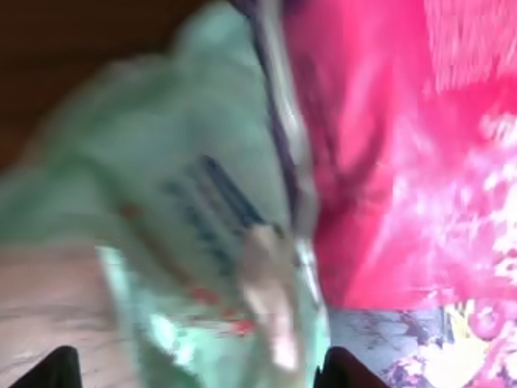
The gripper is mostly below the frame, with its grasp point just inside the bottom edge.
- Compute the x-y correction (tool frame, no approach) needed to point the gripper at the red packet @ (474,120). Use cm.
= right: 5.4 / up: 4.3
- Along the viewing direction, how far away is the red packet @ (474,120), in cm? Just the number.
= 9.7
